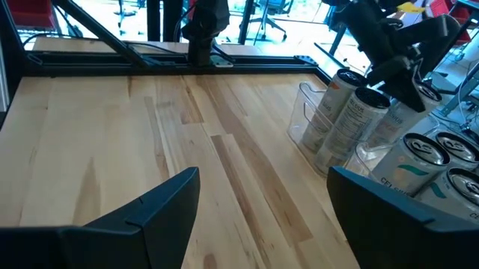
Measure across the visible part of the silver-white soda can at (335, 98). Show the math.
True size ~ 15.6 cm
Endpoints: (303, 143), (355, 72)
Size in the image = sqrt((355 - 303)**2 + (143 - 72)**2) = 88 px
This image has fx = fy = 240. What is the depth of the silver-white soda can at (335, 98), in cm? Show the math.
Distance = focal length * true size / size in the image = 240 * 15.6 / 88 = 42.5 cm
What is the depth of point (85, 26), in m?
0.45
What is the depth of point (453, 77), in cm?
330.2
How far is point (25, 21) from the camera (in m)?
1.61
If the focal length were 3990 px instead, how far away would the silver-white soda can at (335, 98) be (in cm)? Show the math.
Distance = focal length * true size / size in the image = 3990 * 15.6 / 88 = 707.3 cm
